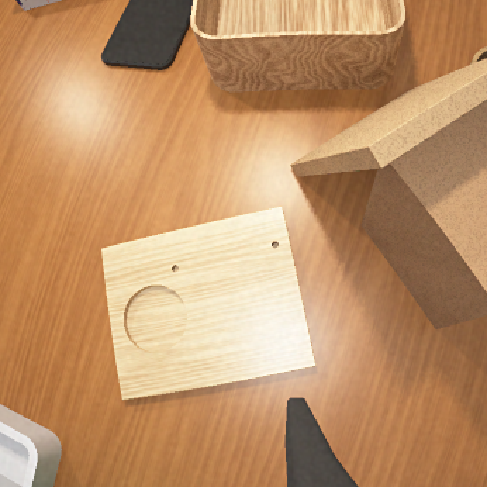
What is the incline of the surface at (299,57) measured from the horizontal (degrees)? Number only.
90
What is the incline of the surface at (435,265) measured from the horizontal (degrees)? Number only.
90
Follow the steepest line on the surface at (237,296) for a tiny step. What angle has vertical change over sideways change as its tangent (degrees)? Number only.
0
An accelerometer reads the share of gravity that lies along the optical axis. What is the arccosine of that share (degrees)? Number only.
17
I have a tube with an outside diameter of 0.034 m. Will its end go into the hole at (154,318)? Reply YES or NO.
YES
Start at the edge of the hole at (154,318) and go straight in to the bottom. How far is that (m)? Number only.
0.006
